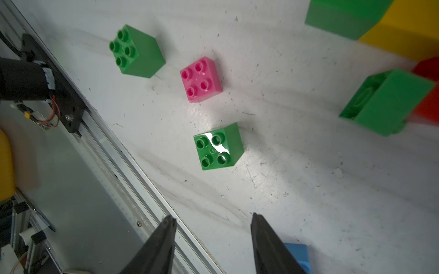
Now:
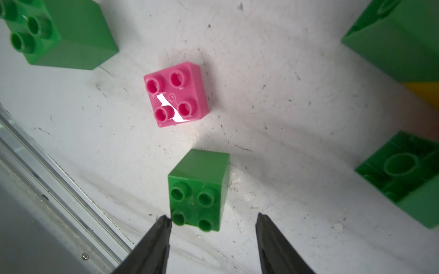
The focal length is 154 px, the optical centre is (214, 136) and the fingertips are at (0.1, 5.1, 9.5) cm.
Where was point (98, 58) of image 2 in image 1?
[154, 69]
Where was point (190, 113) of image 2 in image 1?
[207, 87]
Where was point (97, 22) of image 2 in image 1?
[154, 48]
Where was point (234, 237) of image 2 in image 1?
[250, 193]
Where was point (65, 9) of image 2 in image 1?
[140, 42]
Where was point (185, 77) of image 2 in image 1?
[203, 64]
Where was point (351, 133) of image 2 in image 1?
[328, 86]
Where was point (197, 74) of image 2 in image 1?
[211, 63]
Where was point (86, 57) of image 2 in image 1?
[148, 68]
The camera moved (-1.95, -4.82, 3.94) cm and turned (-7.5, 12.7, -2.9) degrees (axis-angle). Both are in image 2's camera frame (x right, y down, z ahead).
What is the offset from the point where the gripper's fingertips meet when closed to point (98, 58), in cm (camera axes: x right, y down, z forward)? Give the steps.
Match in image 1: (154, 69)
Lens distortion: small, but non-square pixels can throw off triangulation
Depth ~ 11.1 cm
Right of the camera ~ -8.4 cm
Down from the camera ~ -5.3 cm
Offset = (right, down, depth) - fingertips = (-8.4, -5.3, 11.1) - (0.1, 5.1, 9.5) = (-8.5, -10.4, 1.6) cm
Between the fingers? no
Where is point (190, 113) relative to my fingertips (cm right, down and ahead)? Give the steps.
Match in image 1: (207, 87)
Lens distortion: small
Corrected for the turn = (207, 87) rotated by (7.5, -12.7, 2.9) degrees = (174, 60)
Disparity in y = 60 - 113 = -53 px
Pixels from centre = 60 - 136 = -76 px
Depth = (focal length * move down - pixels from centre * move ahead) / disparity = (154 * (-4.82) - (-76) * 3.94) / (-53) = (-742.28 - (-299.44)) / (-53) = -442.84 / (-53) = 8.4 cm
Right of the camera = (x - centre x) * depth / focal length = (190 - 214) * 8.4 / 154 = -1.3 cm
Down from the camera = (y - centre y) * depth / focal length = (113 - 136) * 8.4 / 154 = -1.3 cm
Offset = (right, down, depth) - fingertips = (-1.3, -1.3, 8.4) - (0.1, 5.1, 9.5) = (-1.4, -6.4, -1.1) cm
Between the fingers? no
